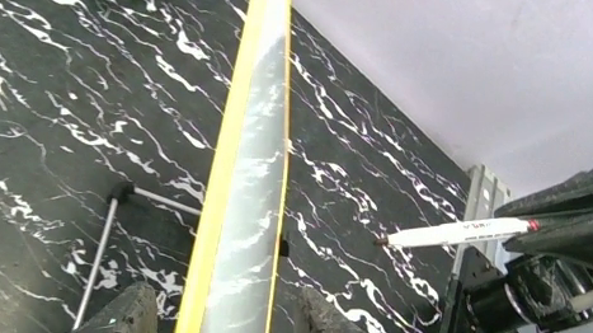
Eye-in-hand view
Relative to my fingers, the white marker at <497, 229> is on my right.
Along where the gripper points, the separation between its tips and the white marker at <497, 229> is 8.4 cm.
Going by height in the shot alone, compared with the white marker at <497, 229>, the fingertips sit lower.
